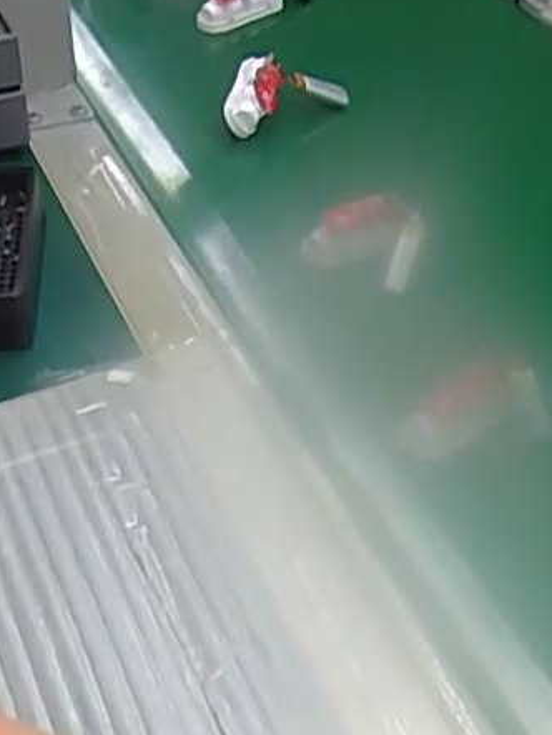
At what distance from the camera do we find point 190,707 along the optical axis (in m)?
0.298

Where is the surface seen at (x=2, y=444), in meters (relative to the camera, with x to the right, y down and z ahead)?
(-0.105, 0.030, 0.370)

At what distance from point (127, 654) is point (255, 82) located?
0.321 m

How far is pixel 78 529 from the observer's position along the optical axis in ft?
1.128

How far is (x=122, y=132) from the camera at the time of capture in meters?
0.535

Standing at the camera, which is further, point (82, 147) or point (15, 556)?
point (82, 147)

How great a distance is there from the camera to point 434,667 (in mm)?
314

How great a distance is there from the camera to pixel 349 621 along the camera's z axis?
0.322m

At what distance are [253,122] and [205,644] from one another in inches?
11.81

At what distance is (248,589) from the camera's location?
1.092 feet

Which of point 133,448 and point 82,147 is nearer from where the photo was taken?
point 133,448

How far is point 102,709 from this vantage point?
29.8 centimetres

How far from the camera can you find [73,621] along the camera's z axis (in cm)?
31.9

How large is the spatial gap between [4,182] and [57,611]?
0.703 ft

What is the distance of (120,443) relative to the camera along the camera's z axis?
370 mm

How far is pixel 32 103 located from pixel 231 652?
33.0cm

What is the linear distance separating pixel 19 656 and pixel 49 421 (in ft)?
0.318

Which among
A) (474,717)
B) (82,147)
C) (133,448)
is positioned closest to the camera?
(474,717)

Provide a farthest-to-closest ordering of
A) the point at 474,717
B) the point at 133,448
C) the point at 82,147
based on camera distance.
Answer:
the point at 82,147, the point at 133,448, the point at 474,717

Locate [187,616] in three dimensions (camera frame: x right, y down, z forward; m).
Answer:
(-0.030, 0.083, 0.324)

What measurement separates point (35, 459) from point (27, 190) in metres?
0.141

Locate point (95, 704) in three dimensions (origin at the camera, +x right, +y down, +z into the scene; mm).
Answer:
(-56, 104, 299)
